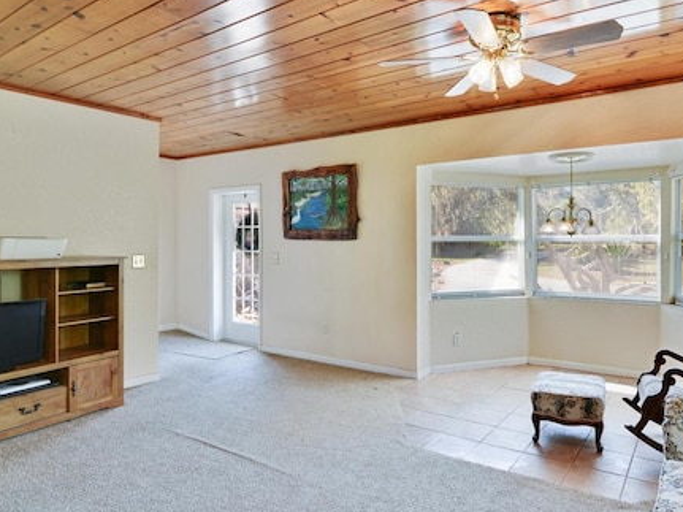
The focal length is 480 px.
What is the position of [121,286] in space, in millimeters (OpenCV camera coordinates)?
(-1755, 244, 4197)

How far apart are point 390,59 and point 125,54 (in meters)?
1.65

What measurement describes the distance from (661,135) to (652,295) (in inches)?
79.0

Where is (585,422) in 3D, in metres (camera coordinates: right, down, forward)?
(1.59, 1.08, 2.97)

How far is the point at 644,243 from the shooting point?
4.53 metres

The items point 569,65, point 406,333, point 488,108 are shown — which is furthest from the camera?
point 406,333

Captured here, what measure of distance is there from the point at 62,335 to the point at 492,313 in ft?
13.0

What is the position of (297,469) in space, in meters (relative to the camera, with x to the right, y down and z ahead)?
(-0.25, 1.27, 2.93)

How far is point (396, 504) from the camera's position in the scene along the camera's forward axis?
8.19 feet

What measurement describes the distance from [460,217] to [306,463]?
311cm

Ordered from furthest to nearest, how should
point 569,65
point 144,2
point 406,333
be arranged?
1. point 406,333
2. point 569,65
3. point 144,2

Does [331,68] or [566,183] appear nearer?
[331,68]

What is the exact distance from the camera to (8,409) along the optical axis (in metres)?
3.62

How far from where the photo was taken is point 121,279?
4196 millimetres

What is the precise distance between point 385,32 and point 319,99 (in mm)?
1430

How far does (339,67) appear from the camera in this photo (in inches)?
127

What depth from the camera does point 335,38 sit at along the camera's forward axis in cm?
276

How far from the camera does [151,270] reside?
4.86 metres

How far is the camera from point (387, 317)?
4.93m

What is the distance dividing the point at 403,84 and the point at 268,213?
281 cm

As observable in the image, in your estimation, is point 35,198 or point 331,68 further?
point 35,198

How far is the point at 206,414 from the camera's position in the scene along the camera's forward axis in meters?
3.95

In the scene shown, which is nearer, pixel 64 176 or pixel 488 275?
pixel 64 176
